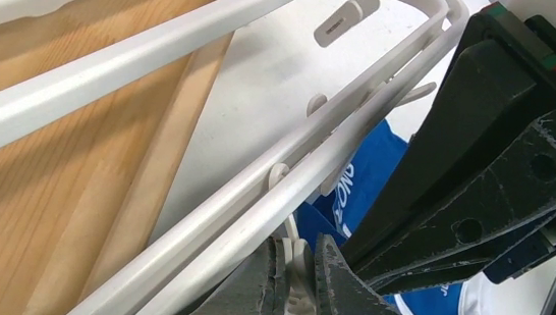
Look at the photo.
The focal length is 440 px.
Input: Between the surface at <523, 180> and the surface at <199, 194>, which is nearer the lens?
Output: the surface at <523, 180>
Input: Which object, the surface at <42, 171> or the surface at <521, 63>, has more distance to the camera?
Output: the surface at <42, 171>
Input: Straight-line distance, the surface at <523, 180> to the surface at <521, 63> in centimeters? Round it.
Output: approximately 3 centimeters
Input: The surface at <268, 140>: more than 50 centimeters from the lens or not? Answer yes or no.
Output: no
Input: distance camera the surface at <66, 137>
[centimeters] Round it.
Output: approximately 26 centimeters
